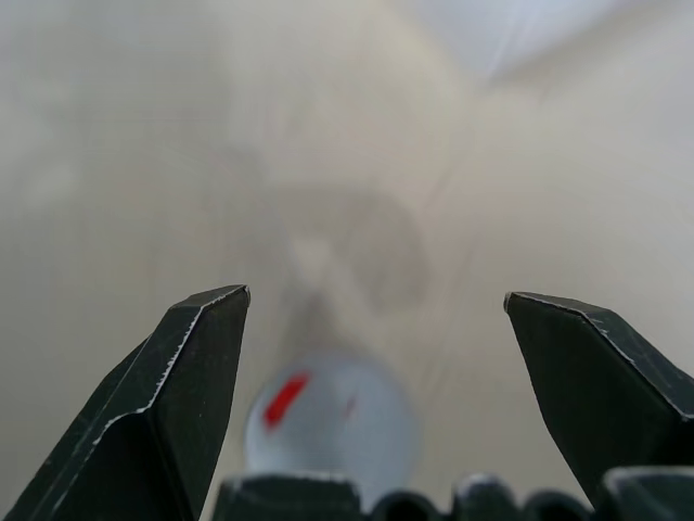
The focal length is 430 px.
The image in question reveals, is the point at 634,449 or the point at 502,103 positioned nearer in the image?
the point at 634,449

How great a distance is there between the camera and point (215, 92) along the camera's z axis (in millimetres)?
161

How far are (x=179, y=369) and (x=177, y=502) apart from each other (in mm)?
19

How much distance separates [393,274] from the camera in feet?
0.481

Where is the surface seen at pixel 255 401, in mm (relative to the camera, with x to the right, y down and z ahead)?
(-26, 44, 130)

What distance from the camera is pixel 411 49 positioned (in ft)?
0.566

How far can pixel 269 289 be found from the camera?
14.2 centimetres

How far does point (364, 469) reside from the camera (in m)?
0.126

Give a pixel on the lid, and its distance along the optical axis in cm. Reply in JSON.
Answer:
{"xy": [331, 424], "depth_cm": 13.0}

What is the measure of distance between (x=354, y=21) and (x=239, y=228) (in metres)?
0.100

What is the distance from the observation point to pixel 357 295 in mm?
144

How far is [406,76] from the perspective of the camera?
169 mm

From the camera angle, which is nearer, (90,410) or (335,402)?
(90,410)

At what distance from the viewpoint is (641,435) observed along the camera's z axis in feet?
0.207

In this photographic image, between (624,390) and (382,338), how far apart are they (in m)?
0.080

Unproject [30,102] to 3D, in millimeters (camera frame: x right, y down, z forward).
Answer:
(-113, -56, 154)

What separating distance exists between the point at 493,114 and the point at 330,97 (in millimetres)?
64
